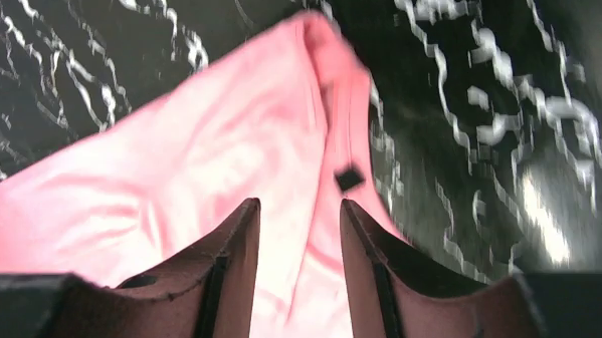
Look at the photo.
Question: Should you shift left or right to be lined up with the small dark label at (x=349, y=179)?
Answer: Right

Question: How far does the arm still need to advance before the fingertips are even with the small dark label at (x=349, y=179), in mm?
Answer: 76 millimetres

